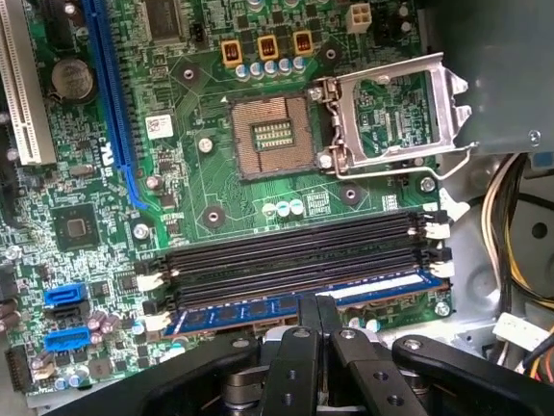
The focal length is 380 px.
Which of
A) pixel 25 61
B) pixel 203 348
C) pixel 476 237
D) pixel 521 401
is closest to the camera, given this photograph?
pixel 521 401

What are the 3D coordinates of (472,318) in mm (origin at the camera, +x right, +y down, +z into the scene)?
(119, 67, 227)

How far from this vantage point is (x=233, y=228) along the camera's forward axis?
0.21 meters

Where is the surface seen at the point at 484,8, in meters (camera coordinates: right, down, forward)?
(0.089, -0.085, 0.157)

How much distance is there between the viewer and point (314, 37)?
196 mm

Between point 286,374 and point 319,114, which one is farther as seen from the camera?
point 319,114

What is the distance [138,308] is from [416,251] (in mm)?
154

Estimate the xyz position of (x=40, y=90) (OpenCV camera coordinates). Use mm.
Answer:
(-118, -59, 191)

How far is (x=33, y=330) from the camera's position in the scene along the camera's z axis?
0.21 meters

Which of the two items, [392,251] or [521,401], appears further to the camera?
[392,251]

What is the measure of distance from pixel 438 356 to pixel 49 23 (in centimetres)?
21.9

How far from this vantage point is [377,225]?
0.668 ft

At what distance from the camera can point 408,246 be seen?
0.20 meters

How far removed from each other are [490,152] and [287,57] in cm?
11.0

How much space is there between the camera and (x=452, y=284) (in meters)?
0.22

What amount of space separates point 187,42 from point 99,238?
112mm

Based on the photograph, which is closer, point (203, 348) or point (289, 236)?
point (203, 348)

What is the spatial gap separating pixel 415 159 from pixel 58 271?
0.20m

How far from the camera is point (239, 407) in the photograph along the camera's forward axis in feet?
0.35

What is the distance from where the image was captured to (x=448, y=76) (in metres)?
0.18

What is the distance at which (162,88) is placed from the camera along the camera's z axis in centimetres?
19.6

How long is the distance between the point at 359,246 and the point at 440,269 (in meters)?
0.04

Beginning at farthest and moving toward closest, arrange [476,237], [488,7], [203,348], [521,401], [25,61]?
[476,237] > [25,61] > [488,7] > [203,348] > [521,401]
